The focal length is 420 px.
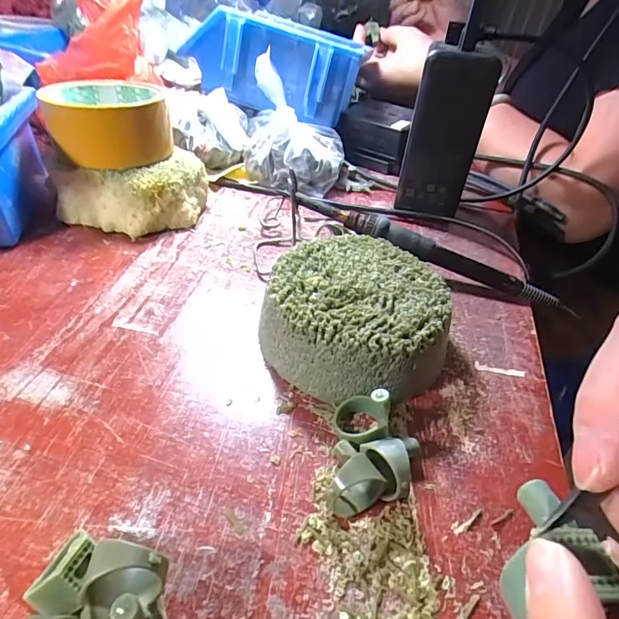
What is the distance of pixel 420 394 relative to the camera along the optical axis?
236mm

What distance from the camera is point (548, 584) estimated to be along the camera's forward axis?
0.086 metres

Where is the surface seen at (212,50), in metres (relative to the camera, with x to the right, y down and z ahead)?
(-0.095, -0.254, 0.415)

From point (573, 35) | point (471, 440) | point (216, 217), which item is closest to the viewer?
point (471, 440)

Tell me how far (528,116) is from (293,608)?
486mm

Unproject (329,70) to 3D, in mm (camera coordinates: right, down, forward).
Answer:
(19, -224, 398)

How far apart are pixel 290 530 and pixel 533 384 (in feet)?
0.531

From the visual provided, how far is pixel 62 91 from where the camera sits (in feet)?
1.104

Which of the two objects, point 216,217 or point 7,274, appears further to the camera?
point 216,217

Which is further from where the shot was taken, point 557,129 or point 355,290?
point 557,129

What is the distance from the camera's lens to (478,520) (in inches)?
7.24

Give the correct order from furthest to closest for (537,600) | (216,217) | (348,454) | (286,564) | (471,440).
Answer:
(216,217)
(471,440)
(348,454)
(286,564)
(537,600)

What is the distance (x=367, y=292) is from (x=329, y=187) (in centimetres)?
20.7

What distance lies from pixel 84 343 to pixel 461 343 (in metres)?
0.228

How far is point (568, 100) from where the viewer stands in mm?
390

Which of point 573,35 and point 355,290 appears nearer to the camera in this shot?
point 355,290

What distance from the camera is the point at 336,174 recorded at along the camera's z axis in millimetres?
398

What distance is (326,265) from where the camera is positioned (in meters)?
0.244

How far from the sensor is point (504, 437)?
0.218 metres

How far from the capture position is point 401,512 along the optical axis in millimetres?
183

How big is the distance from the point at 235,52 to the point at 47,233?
24.3 cm

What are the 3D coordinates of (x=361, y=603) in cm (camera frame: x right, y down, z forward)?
(1.9, 10.9, 15.7)

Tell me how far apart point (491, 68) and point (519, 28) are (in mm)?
154
